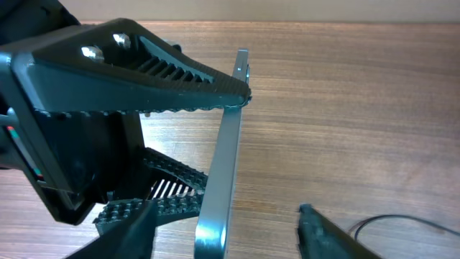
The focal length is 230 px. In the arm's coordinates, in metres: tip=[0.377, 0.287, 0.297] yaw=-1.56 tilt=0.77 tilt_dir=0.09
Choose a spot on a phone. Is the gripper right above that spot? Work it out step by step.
Phone: at (224, 155)
Where the gripper would land: (227, 214)
Error right in the image ≈ -0.001 m
Error up in the image ≈ 0.023 m
Image right, in the arm's axes = (cos(yaw), sin(yaw)) = (cos(-1.56), sin(-1.56)) = (0.011, -1.000)
Image up, in the arm's axes = (-sin(yaw), cos(yaw)) = (1.000, 0.011)
Move = error right · image right + error up · image up = -0.001 · (0.011, -1.000) + 0.023 · (1.000, 0.011) = (0.023, 0.001) m
Goal = tip + move = (0.377, 0.287) + (0.023, 0.001) = (0.400, 0.288) m
Distance to move = √(0.023² + 0.001²) = 0.023 m
Lined up (within 0.02 m)? 0.023 ≥ 0.02, so no
